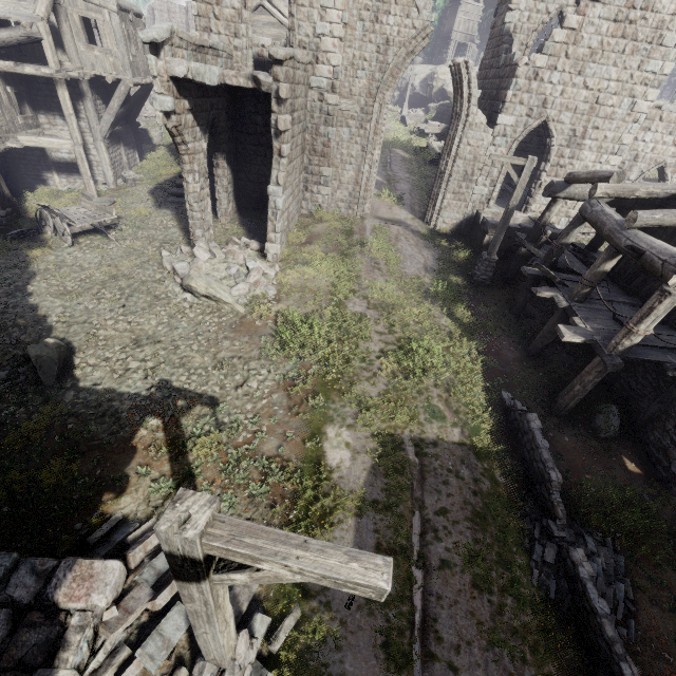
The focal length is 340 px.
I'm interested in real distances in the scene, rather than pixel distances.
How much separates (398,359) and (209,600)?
26.9 feet

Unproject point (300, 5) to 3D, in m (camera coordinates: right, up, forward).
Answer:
(-1.43, 12.68, 12.90)

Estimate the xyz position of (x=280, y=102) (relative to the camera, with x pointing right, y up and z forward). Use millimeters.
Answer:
(-1832, 7480, 10758)

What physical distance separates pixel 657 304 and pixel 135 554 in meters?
11.1

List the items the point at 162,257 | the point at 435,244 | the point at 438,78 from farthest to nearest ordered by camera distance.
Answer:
the point at 438,78
the point at 435,244
the point at 162,257

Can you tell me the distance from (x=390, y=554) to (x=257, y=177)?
1655 centimetres

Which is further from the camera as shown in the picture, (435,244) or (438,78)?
(438,78)

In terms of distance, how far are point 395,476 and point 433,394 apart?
2822 mm

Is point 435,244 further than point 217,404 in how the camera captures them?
Yes

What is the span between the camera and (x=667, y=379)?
8.84 meters

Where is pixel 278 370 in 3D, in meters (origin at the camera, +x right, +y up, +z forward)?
(-1.69, -0.91, 9.56)

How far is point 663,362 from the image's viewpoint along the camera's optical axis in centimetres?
797

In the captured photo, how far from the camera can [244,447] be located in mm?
7715

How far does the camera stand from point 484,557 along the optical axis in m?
6.49

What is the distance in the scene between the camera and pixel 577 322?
8984 millimetres

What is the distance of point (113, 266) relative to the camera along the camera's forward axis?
12.7 meters

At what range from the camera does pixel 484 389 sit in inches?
390

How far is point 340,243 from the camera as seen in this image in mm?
15555

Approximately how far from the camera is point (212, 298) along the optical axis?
433 inches

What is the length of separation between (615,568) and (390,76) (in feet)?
57.4

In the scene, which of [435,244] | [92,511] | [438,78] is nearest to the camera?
[92,511]

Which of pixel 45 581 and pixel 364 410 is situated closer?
pixel 45 581

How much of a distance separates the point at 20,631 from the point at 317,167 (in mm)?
17054
